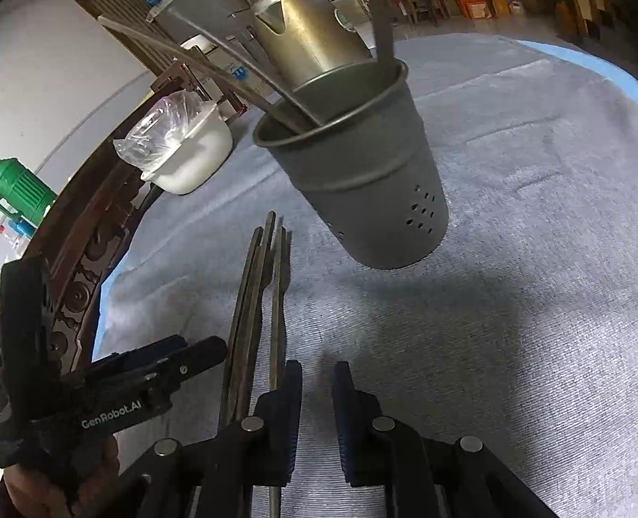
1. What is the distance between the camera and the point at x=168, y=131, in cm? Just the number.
35.5
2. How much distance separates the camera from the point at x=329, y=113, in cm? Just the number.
15.1
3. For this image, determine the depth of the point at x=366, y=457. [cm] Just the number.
6.3
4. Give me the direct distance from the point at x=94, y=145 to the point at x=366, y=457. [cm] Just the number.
200.8
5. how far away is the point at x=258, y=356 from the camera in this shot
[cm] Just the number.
17.7
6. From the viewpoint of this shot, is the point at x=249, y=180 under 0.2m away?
No.
